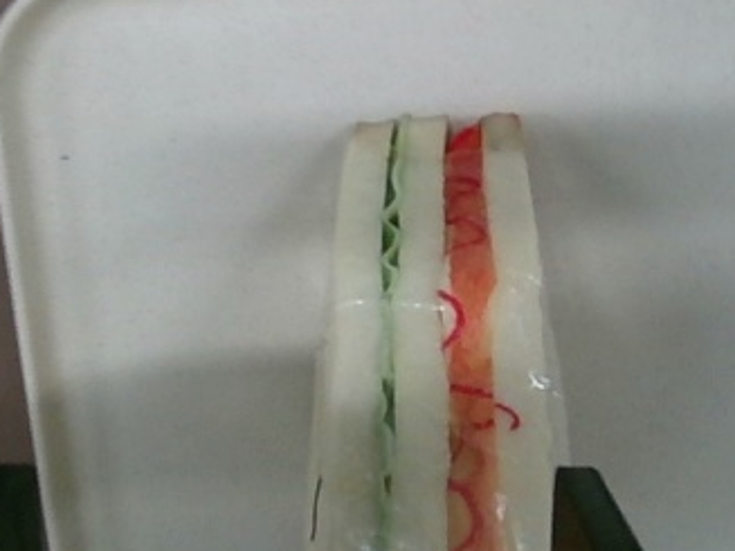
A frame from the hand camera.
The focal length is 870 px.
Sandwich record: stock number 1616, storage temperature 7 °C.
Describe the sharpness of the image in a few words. Slightly soft and blurry
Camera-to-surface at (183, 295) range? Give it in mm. 260mm.
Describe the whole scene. A layered sandwich with white slices and green and red-orange fillings lies on a white tray, seen from above. It appears to be in clear plastic wrapping, which catches small glints of light. Dark gripper tips show at the bottom corners of the view.
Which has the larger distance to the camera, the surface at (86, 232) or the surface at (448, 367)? The surface at (86, 232).
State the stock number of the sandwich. The sandwich's stock number is 1616.
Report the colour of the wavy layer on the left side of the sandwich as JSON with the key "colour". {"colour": "light green"}
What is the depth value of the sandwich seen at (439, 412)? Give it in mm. 185mm.
